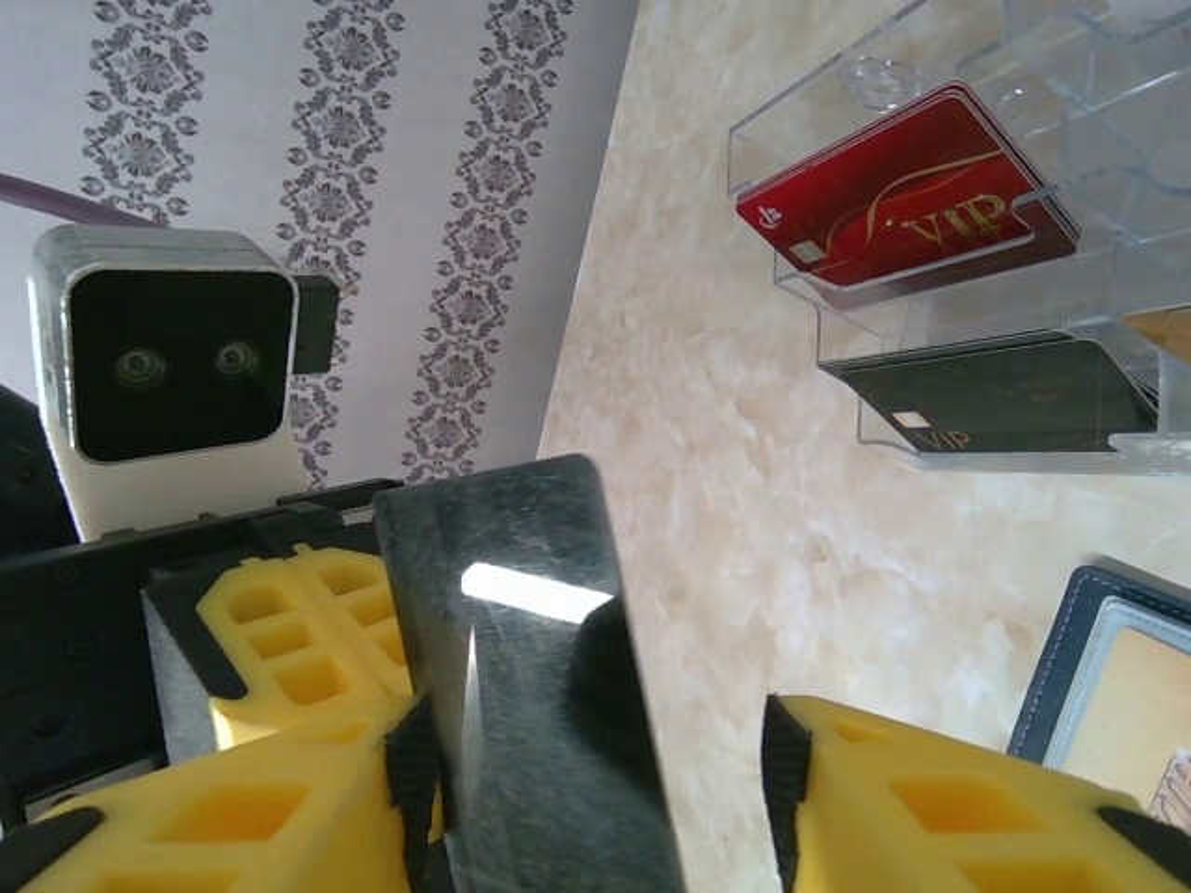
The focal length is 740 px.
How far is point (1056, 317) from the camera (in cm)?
17.7
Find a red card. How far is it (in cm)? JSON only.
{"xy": [899, 209], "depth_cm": 20.0}
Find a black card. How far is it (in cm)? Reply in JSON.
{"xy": [1035, 391], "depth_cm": 19.8}
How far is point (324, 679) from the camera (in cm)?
12.8
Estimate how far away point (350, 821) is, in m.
0.064
